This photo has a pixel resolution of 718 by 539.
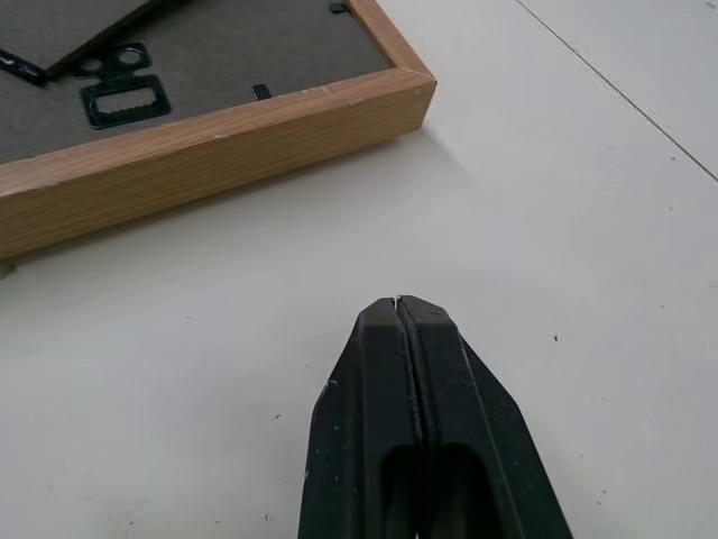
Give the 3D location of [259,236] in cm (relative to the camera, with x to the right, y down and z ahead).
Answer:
(-2.8, -1.0, 13.4)

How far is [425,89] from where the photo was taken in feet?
0.47

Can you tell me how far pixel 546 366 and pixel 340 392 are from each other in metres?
0.08

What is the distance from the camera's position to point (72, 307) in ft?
0.38

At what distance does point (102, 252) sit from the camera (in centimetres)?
12.3

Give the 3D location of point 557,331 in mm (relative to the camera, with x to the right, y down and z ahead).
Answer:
(60, 19, 130)

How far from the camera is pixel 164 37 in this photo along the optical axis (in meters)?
0.14

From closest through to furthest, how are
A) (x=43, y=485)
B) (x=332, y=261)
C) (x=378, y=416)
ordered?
(x=378, y=416) → (x=43, y=485) → (x=332, y=261)

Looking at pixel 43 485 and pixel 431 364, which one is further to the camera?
pixel 43 485

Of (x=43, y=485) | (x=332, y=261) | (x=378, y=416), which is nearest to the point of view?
(x=378, y=416)

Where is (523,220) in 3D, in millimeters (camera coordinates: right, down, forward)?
(58, -16, 151)

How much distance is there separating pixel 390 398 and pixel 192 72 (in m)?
0.12

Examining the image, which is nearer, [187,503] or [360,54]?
[187,503]

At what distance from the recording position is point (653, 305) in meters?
0.14

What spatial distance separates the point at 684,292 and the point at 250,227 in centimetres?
14.4

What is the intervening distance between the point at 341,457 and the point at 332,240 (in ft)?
0.28

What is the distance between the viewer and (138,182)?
0.389ft

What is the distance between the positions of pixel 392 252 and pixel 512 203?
5.0 cm

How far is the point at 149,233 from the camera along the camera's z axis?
129 mm

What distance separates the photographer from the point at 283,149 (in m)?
0.13

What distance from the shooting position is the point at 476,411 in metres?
0.06

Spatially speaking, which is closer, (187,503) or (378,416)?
(378,416)

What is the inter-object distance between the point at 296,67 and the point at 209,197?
0.05 meters
